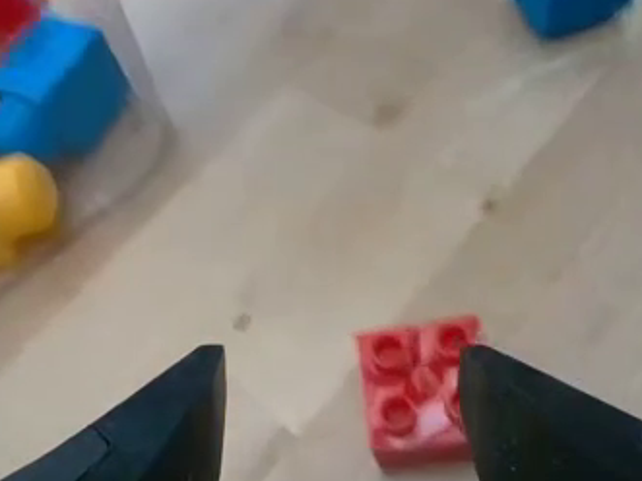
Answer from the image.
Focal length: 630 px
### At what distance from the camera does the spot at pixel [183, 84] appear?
0.258 metres

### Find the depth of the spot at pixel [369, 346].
0.162 metres

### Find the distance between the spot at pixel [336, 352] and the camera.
0.186 metres

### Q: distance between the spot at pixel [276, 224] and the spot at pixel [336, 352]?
0.052 metres

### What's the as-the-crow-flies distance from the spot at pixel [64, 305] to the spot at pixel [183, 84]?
0.103 metres

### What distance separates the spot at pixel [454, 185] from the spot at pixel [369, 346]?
0.071 metres

